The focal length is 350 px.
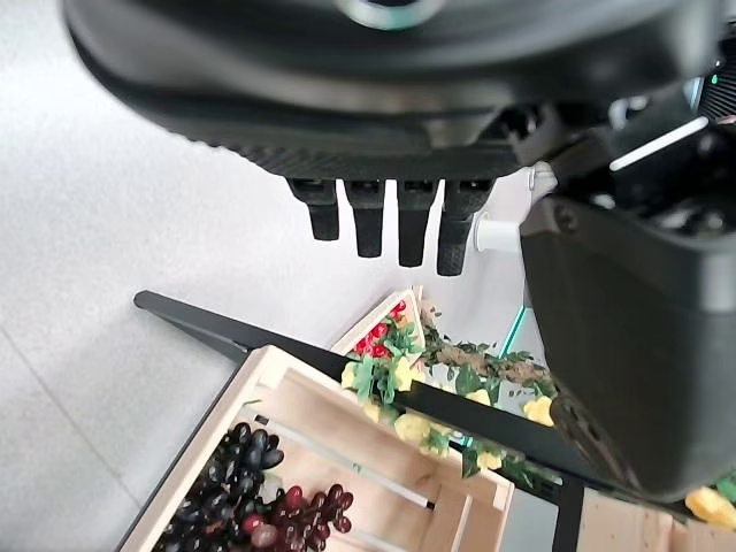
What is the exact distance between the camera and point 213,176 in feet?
2.23

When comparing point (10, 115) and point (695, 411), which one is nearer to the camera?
point (695, 411)

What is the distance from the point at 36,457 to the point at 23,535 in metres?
0.12

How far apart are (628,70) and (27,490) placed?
2.621ft

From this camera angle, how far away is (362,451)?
1.471 feet

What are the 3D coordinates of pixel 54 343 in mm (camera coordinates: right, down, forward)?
(-491, 83, 512)

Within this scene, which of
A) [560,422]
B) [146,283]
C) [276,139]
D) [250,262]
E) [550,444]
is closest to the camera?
[276,139]

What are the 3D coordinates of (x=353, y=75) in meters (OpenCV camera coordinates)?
(-0.005, -0.030, 0.049)

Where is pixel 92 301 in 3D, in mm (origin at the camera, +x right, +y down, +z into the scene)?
(-460, 23, 546)

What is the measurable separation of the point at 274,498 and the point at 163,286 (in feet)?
1.49

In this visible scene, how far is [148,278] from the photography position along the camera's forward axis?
608 mm

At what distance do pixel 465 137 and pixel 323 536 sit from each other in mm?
450

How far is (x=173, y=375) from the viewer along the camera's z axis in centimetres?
66.8

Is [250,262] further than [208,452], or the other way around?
[250,262]

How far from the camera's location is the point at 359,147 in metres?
0.06

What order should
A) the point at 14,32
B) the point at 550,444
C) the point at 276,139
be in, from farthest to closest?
the point at 14,32
the point at 550,444
the point at 276,139

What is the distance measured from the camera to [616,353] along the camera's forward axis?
6.8 centimetres

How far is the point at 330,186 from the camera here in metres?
0.12

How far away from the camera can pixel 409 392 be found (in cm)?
32.1

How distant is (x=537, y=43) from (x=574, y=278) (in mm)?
42

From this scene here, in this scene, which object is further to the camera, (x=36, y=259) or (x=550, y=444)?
(x=36, y=259)

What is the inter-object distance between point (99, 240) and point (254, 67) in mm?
655

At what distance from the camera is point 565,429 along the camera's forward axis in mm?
100
